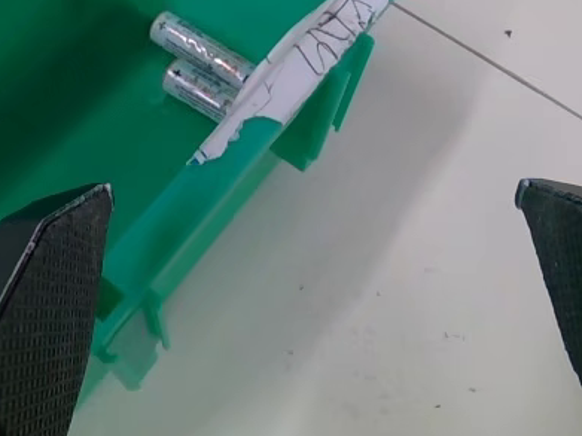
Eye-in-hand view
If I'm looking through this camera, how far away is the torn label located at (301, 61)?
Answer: 6.3 inches
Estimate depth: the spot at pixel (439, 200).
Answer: 9.2 inches
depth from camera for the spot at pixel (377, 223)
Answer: 8.8 inches
